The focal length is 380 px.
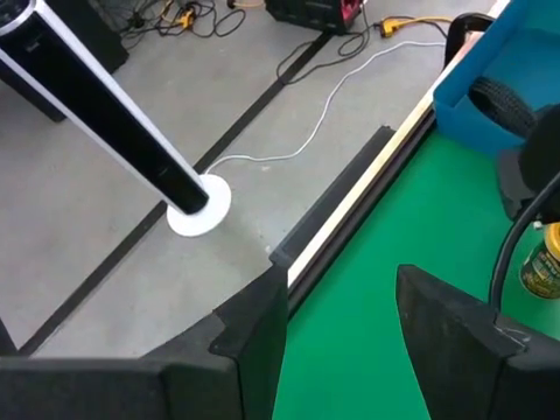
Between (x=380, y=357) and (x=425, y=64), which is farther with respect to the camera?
(x=425, y=64)

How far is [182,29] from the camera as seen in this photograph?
241.2 cm

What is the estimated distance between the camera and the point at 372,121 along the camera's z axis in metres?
1.620

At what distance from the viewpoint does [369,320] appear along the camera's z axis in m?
0.415

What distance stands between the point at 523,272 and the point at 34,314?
1924mm

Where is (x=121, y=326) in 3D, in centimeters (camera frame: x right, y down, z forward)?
(-62.2, 46.0, 153.7)

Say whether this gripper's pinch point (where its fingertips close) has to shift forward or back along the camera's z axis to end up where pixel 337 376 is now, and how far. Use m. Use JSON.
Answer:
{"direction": "forward", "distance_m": 0.289}

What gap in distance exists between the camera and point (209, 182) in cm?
169.9

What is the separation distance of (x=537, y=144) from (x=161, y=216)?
5.519 feet

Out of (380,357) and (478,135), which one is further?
(478,135)

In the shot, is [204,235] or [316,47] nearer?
[204,235]

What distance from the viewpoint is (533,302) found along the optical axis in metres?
0.370

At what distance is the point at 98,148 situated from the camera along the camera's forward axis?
212.3cm

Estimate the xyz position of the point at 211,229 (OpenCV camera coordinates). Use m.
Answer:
(-0.283, 0.081, 1.618)

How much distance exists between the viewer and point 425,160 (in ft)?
1.591

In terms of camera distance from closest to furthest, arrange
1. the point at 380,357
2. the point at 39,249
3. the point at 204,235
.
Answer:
the point at 380,357 → the point at 204,235 → the point at 39,249

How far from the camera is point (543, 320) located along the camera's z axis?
0.360 meters

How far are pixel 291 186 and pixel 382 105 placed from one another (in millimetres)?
543

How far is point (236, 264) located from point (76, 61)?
850 millimetres

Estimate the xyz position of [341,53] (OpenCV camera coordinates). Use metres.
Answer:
(0.309, -0.785, 1.875)

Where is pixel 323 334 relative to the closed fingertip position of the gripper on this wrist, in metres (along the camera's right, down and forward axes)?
(0.031, 0.120, 0.315)

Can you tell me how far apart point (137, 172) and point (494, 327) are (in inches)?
54.38

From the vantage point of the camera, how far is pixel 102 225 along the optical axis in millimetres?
1840

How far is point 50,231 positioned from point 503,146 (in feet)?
6.754

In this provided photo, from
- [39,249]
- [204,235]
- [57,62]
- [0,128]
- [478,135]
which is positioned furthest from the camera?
[0,128]

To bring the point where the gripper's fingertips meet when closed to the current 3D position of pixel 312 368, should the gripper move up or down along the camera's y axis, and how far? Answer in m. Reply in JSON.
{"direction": "down", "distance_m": 0.153}

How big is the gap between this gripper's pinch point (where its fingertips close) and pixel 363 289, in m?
0.341
